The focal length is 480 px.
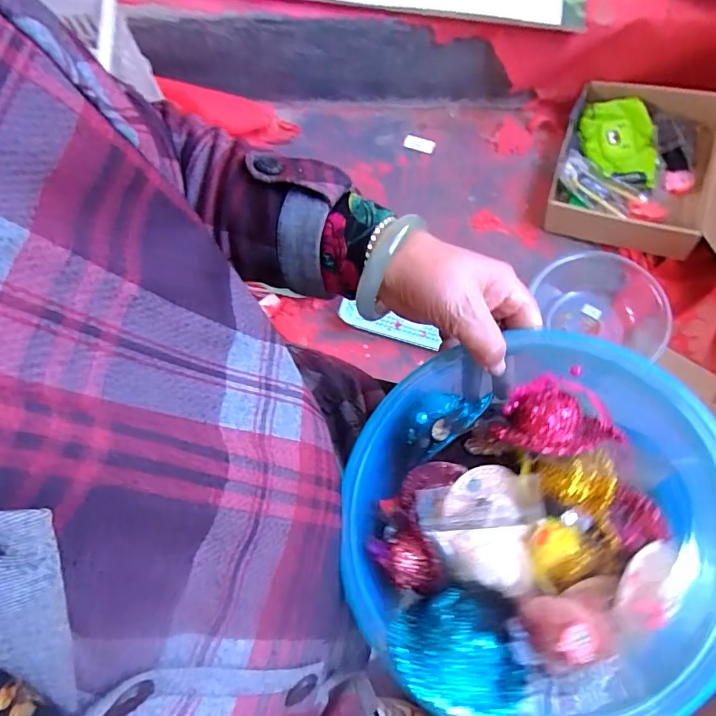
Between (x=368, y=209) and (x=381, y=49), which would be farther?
(x=381, y=49)

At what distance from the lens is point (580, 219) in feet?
2.898

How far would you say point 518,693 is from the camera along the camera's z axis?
22.7 cm

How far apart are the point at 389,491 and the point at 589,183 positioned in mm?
813

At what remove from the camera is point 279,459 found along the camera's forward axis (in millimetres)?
225

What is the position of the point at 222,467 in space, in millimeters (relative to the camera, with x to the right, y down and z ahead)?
(-52, 44, 194)

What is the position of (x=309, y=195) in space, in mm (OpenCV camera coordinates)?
(-28, -100, 308)

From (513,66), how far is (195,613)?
107.1 cm

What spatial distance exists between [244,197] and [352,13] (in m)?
0.781

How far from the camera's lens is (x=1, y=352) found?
15.8 centimetres

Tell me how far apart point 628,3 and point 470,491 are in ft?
3.416

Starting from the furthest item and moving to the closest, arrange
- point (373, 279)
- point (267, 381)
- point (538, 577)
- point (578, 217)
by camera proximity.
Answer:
1. point (578, 217)
2. point (373, 279)
3. point (538, 577)
4. point (267, 381)

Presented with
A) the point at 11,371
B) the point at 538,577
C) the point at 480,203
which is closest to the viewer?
the point at 11,371

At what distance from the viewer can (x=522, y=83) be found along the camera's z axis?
3.155ft

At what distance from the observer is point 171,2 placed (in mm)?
1006

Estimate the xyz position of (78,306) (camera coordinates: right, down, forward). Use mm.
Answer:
(-95, -17, 176)

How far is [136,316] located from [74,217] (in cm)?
3.8

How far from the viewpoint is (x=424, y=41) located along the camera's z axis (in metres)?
0.927

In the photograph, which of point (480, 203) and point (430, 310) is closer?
point (430, 310)

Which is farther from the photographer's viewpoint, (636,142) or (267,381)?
(636,142)

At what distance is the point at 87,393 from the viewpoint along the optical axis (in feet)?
0.575

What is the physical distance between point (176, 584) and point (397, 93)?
42.95 inches

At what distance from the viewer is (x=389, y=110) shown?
1.088 meters
